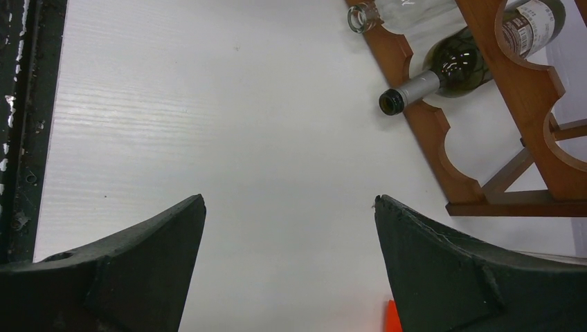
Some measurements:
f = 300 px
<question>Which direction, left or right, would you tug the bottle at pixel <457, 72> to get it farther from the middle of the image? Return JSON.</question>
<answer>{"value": "right"}</answer>
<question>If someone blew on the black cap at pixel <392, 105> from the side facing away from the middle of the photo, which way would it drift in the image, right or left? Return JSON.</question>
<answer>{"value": "left"}</answer>
